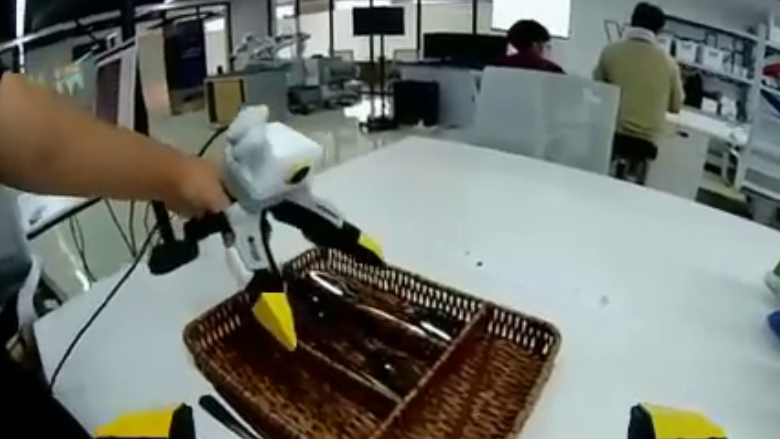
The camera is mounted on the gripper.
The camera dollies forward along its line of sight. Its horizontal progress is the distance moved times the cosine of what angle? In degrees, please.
27

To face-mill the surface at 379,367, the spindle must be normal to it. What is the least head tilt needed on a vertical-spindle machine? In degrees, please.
2

